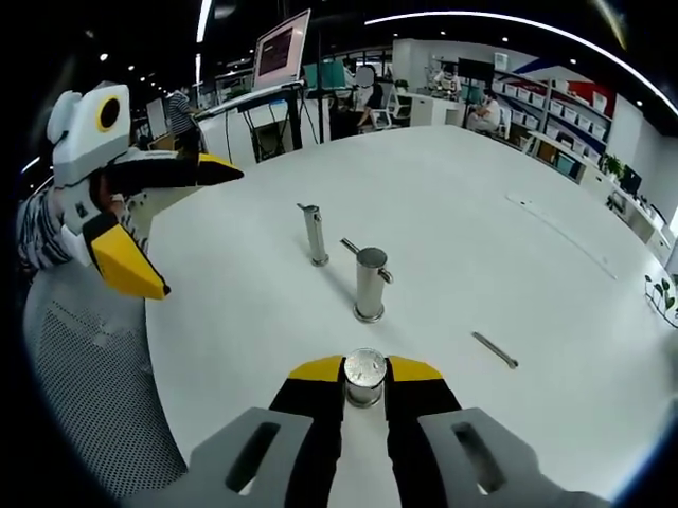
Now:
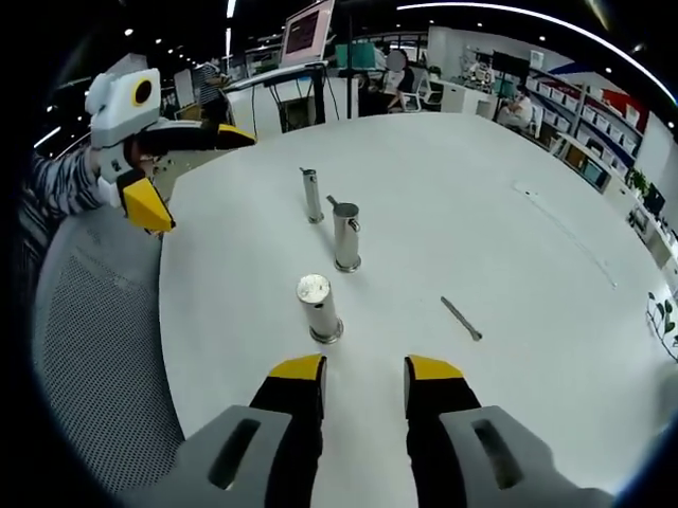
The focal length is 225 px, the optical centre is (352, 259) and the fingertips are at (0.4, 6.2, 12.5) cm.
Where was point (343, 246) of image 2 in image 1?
[367, 296]
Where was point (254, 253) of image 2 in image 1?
[257, 309]
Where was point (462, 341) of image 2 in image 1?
[499, 372]
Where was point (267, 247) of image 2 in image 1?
[270, 300]
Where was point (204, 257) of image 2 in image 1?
[199, 317]
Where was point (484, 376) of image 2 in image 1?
[523, 400]
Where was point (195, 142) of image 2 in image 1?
[172, 177]
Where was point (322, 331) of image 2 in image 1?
[364, 399]
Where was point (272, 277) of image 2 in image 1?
[284, 338]
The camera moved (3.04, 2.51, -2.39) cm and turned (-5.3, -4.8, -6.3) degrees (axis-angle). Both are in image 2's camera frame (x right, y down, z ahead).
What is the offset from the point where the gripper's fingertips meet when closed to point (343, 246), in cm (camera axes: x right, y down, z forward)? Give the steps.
Match in image 1: (367, 296)
Lens distortion: small
With the camera's turn undone = (367, 296) rotated by (5.3, 4.8, 6.3) degrees = (383, 278)
Disparity in x = 383 - 343 = 40 px
Pixels from centre = 383 - 352 = 31 px
Depth = (focal length * move right - pixels from centre * move ahead) / disparity = (225 * 3.04 - 31 * (-2.39)) / 40 = (684 - (-74.09)) / 40 = 758.09 / 40 = 19.0 cm
Right of the camera = (x - centre x) * depth / focal length = (343 - 352) * 19.0 / 225 = -0.8 cm
Down from the camera = (y - centre y) * depth / focal length = (246 - 259) * 19.0 / 225 = -1.1 cm
From the fingertips = (right, down, depth) - fingertips = (-0.8, -1.1, 19.0) - (0.4, 6.2, 12.5) = (-1.2, -7.3, 6.5) cm
Would closing now pinch that exact spot? no
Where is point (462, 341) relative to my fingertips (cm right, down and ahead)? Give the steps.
Match in image 1: (499, 372)
Lens distortion: too large to triangulate
Estimated depth ≈ 16.1 cm
Right of the camera ≈ 9.1 cm
Down from the camera ≈ 6.8 cm
From the fingertips = (right, down, depth) - fingertips = (9.1, 6.8, 16.1) - (0.4, 6.2, 12.5) = (8.7, 0.6, 3.6) cm
Would closing now pinch that exact spot? no
